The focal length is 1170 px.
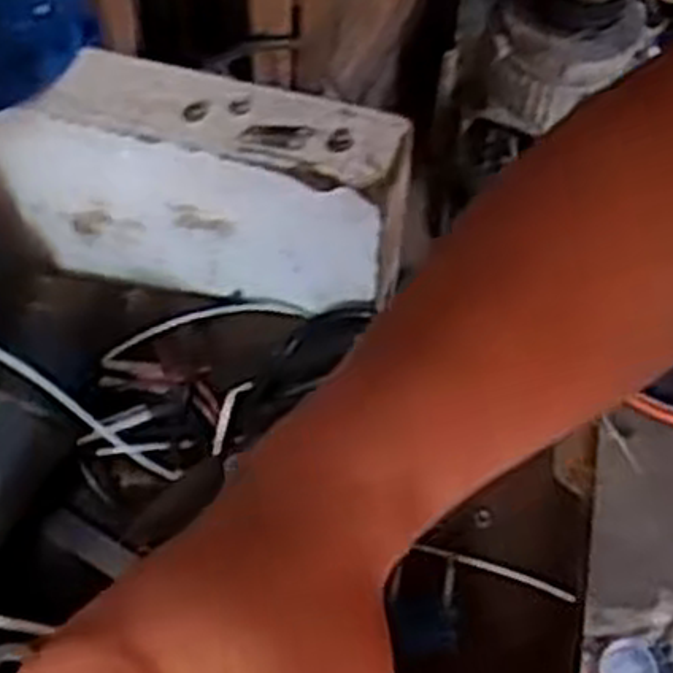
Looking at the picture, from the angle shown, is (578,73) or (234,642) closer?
(234,642)

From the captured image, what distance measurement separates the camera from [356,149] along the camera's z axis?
601 millimetres

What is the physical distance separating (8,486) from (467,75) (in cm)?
104.4

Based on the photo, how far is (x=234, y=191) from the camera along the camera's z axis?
0.62 m

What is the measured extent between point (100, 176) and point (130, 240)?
0.05 metres

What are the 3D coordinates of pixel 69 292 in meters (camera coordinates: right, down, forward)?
(-0.158, -0.026, 0.682)

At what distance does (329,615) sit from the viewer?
0.25 metres

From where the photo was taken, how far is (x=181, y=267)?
681 millimetres

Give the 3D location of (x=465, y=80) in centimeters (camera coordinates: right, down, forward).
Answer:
(16.4, -32.4, 146.2)

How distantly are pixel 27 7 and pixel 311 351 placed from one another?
253 millimetres

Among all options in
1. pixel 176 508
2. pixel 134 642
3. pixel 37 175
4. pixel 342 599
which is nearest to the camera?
pixel 134 642

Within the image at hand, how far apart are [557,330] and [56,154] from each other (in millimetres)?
378

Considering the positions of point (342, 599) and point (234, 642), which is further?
point (342, 599)

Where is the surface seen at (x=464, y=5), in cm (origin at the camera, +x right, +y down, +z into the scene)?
(18.0, -46.6, 162.1)

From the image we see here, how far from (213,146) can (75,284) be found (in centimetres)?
14.6

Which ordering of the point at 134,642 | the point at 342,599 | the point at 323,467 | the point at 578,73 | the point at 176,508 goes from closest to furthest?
the point at 134,642
the point at 342,599
the point at 323,467
the point at 176,508
the point at 578,73

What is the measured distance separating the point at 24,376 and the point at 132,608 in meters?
0.33

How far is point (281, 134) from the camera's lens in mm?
607

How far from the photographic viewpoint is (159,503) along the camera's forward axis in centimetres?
58.3

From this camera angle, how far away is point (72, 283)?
27.21 inches

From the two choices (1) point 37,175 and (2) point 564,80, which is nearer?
(1) point 37,175

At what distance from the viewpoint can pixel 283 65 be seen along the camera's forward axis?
40.34 inches

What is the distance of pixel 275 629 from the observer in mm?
235
